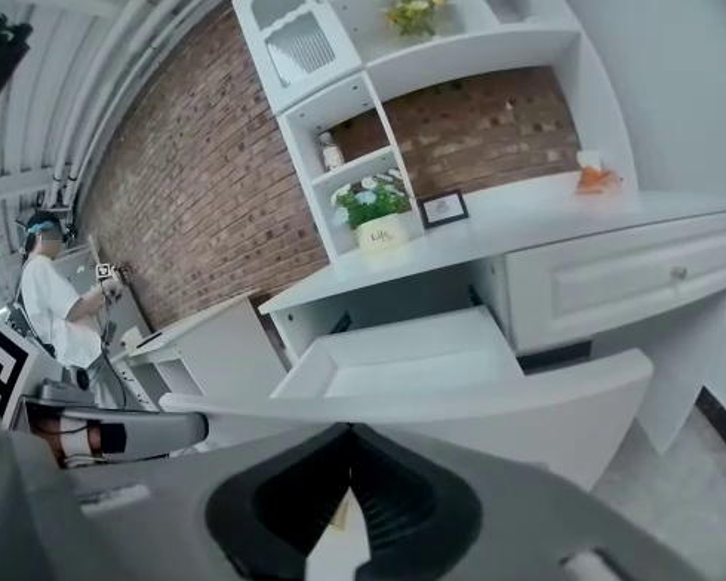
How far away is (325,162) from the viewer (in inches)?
28.97

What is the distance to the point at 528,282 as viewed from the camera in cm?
25.3

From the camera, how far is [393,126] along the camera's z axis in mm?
788

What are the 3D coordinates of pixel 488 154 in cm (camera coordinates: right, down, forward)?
(48.7, -53.2, 74.8)

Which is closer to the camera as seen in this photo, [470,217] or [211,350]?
[470,217]

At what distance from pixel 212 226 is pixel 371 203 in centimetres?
110.0

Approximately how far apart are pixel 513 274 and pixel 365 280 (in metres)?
0.200

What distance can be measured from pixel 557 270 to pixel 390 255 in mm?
275

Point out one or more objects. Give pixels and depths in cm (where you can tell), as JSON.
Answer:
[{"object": "flower pot", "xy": [378, 209], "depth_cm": 50.9}, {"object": "person", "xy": [54, 301]}]

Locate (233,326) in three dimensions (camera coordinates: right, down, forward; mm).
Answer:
(-599, 162, 929)

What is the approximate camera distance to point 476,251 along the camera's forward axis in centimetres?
27.0

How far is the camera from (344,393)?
382 mm

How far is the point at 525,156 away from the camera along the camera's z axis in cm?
71.2

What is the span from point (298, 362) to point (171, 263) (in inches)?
61.53

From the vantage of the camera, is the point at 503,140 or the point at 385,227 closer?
the point at 385,227

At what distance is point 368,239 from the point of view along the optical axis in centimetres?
52.6

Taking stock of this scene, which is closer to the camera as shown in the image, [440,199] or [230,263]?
[440,199]

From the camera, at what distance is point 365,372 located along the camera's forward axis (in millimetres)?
421
